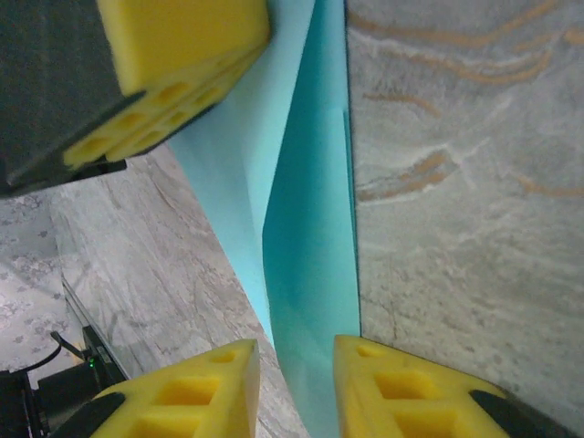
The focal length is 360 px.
<question>More than 0.44 metres between the camera and the surface at <23, 261>?</question>
<answer>Yes</answer>
<question>Of the surface at <45, 86> and the surface at <151, 338>, which has the smaller depth?</question>
<answer>The surface at <45, 86></answer>
<question>What is the depth value of the surface at <271, 241>?</question>
<answer>0.111 metres</answer>
<question>Compute the norm of the vector from the surface at <250, 71> to the surface at <151, 338>.</question>
<answer>0.211 metres</answer>
<question>How much distance separates the camera from the surface at <518, 344>?</question>
<answer>0.063 metres</answer>
